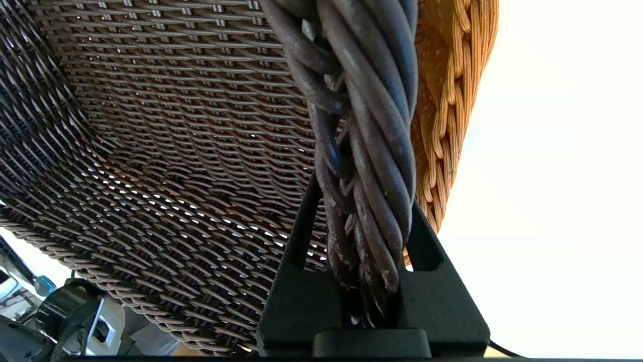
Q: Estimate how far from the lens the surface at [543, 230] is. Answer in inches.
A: About 10.3 inches.
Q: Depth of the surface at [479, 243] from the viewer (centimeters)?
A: Looks like 29.4 centimeters.
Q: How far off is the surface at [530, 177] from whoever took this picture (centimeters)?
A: Approximately 24.5 centimeters.
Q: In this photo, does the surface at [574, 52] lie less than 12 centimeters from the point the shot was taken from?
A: no
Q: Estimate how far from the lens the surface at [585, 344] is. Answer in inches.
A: Estimated at 11.9 inches.
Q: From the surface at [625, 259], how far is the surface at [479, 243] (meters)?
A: They're about 0.100 meters apart.
